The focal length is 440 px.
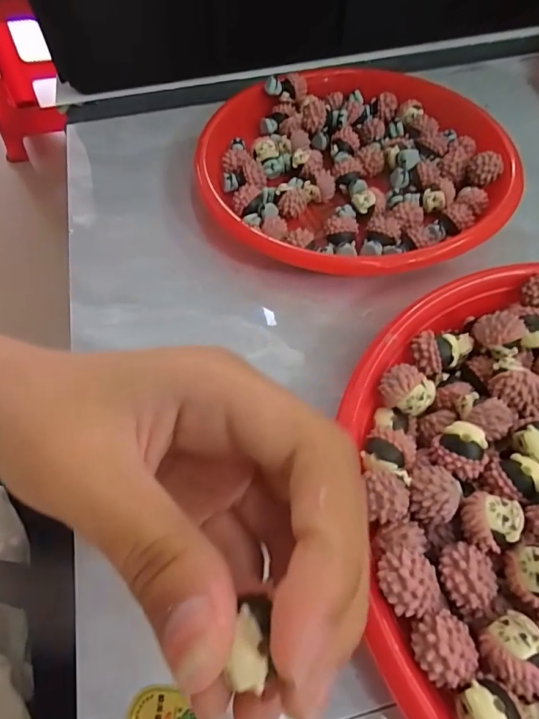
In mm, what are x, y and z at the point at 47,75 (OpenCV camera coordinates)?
(-957, -1224, 1845)

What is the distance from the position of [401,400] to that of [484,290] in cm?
8.4

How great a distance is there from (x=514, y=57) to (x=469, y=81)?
0.06 metres

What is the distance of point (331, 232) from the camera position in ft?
0.83

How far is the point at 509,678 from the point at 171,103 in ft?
1.34

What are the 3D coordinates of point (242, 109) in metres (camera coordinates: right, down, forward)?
(-0.019, -0.178, 0.309)

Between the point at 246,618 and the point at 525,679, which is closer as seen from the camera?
the point at 246,618

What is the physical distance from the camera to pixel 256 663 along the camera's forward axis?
0.09 metres

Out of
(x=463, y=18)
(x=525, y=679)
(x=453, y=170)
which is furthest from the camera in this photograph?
(x=463, y=18)

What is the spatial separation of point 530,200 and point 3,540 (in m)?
0.43

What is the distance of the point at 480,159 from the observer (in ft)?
0.87

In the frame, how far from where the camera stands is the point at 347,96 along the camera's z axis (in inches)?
12.71

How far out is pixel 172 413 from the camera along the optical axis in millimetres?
110

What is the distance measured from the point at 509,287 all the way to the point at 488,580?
5.62 inches

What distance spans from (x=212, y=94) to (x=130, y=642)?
1.290ft

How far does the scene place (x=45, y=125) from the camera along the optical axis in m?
1.60

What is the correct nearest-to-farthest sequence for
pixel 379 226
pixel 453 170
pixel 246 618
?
pixel 246 618, pixel 379 226, pixel 453 170

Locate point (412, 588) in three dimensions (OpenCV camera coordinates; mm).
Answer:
(45, 71, 138)

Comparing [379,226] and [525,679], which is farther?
[379,226]

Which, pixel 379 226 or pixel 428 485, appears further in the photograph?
pixel 379 226

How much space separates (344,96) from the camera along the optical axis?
32.2 centimetres

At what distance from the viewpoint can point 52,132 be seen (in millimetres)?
1618

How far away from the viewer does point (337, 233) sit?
0.828 feet
